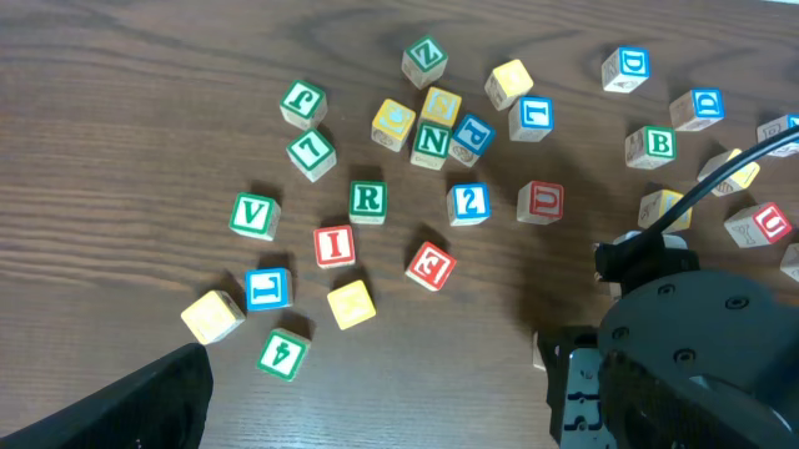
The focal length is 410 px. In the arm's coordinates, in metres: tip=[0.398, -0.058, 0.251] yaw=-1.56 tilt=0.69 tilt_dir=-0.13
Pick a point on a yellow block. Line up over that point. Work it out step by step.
Yellow block: at (351, 301)
Going straight down, the gripper lands at: (364, 331)
Offset right in the image ≈ -0.013 m
Offset up in the image ≈ 0.024 m
Image right, in the arm's axes = (cos(yaw), sin(yaw)) = (cos(-1.56), sin(-1.56)) = (0.011, -1.000)
Image up, in the arm's axes = (-sin(yaw), cos(yaw)) = (1.000, 0.011)
Move = offset right · image right + offset up · image up = -0.013 · (0.011, -1.000) + 0.024 · (1.000, 0.011) = (0.024, 0.013) m
Target = tip + move = (0.398, -0.058) + (0.024, 0.013) = (0.422, -0.045) m
Length of the move = √(0.024² + 0.013²) = 0.027 m
Already lined up (within 0.02 m)? 0.027 ≥ 0.02, so no
